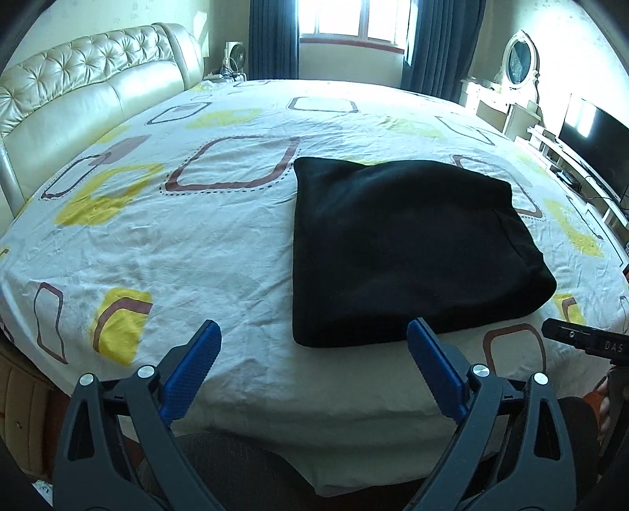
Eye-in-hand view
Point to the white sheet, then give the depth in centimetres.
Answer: 197,244, 24.0 centimeters
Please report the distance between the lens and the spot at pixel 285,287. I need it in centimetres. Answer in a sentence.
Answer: From the lens, the spot at pixel 285,287 is about 20.7 centimeters away.
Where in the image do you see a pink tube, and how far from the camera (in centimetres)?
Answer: There isn't a pink tube in this view.
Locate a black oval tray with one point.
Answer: I'd need a view that shows the black oval tray, and this one doesn't.
